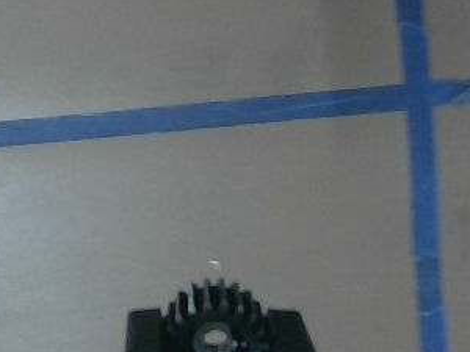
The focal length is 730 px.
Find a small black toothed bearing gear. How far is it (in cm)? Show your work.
Position in the image: (216, 343)
Endpoints: (165, 338), (268, 338)
Apparent span = 268 - 165 = 103 px
Actual span ≈ 2.0 cm
Depth = focal length * actual span / apparent span = 730 * 2.0 / 103 = 14.2 cm
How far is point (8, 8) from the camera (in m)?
0.272
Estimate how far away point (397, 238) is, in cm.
27.7
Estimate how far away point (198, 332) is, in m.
0.145
